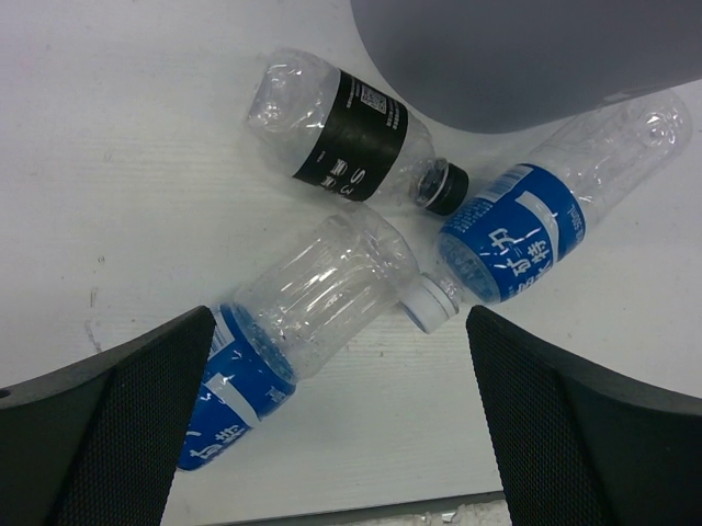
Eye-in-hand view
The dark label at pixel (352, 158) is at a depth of 219 millimetres.
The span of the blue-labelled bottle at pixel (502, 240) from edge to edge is 60 millimetres.
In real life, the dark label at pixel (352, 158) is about 58 millimetres long.
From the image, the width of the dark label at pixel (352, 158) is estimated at 41 millimetres.
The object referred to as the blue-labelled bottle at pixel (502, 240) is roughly 211 millimetres long.
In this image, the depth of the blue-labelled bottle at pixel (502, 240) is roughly 238 millimetres.
